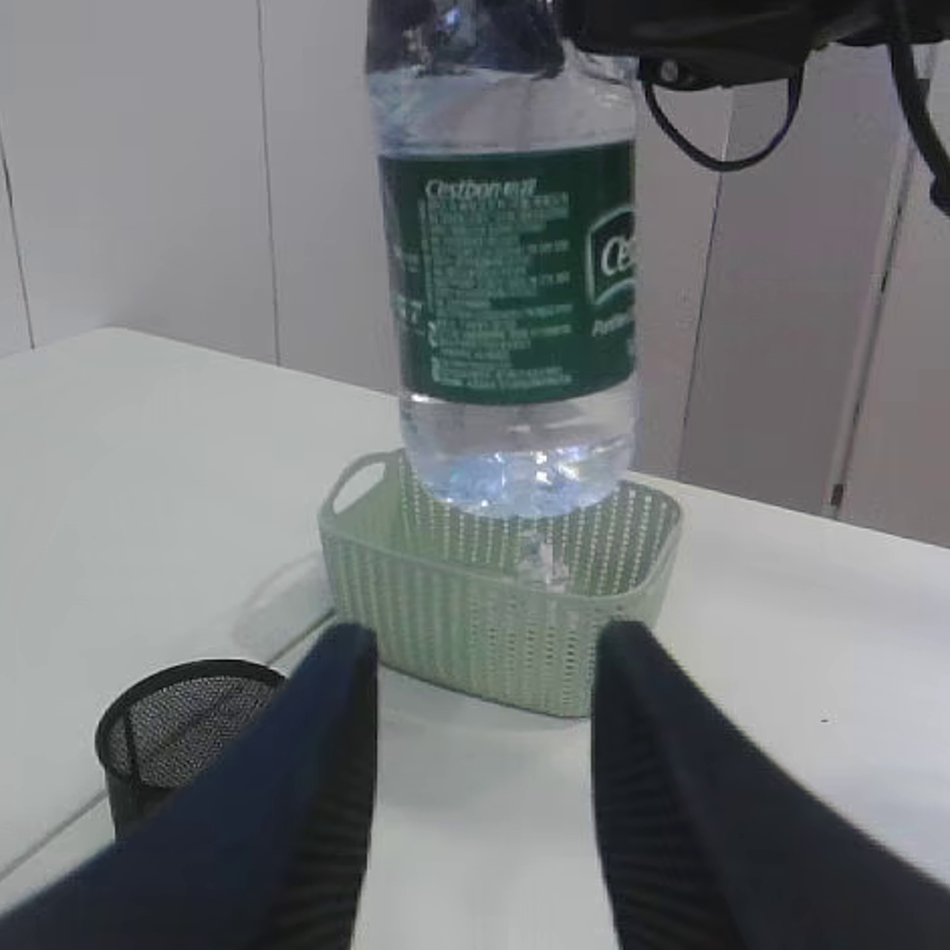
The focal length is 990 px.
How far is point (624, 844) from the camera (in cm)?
10.2
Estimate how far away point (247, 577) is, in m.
0.700
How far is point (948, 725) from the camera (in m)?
0.580
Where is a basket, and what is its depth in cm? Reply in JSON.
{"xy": [422, 571], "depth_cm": 55.0}
